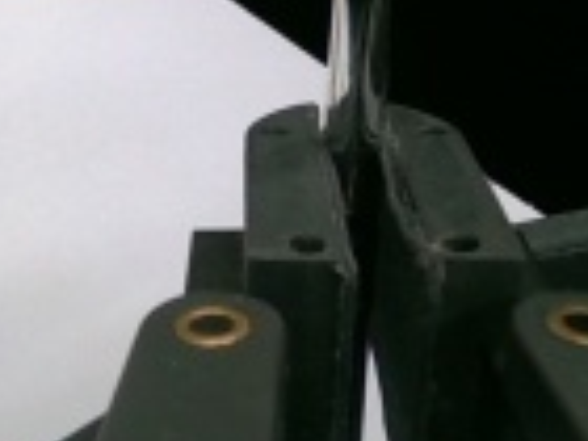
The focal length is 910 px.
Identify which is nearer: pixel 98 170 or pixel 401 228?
pixel 401 228

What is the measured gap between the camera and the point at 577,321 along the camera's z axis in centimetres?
7.6

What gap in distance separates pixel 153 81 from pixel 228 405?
408mm

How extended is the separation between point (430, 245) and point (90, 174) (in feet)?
1.028

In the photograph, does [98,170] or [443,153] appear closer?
[443,153]

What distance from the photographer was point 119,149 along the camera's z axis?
0.401 meters

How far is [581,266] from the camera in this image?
0.150m

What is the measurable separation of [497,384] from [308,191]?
26 mm

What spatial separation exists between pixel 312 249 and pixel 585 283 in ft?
0.267

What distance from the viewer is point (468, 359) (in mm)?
83

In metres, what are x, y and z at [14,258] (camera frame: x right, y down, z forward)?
(-0.101, 0.013, 0.326)

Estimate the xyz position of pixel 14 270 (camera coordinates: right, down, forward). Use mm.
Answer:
(-99, 17, 321)

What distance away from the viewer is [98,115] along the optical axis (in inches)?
16.44

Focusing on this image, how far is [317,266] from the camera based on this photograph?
0.264 feet

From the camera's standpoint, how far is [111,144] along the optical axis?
1.315 ft

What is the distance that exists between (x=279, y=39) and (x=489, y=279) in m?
0.481

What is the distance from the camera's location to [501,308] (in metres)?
0.082

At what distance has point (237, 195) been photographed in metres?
0.405

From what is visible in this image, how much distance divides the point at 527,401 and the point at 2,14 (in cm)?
43.8

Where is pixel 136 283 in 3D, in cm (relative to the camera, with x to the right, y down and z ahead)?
(-5.8, 2.3, 33.8)
